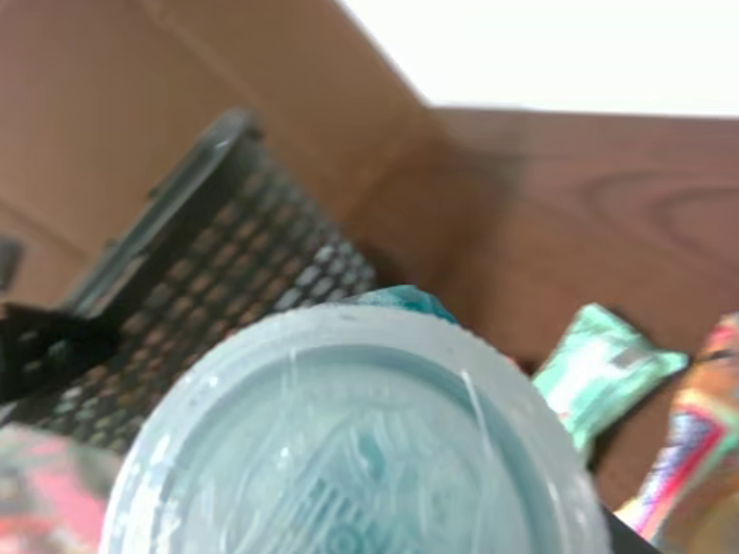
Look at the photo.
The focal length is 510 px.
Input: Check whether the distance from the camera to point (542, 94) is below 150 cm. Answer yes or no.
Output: Yes.
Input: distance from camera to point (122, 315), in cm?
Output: 48.8 cm.
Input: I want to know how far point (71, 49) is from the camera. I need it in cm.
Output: 75.8 cm.
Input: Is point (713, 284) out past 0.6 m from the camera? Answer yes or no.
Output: No.
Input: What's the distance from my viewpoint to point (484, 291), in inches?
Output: 20.9 in.
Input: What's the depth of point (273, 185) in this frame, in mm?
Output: 514 mm.
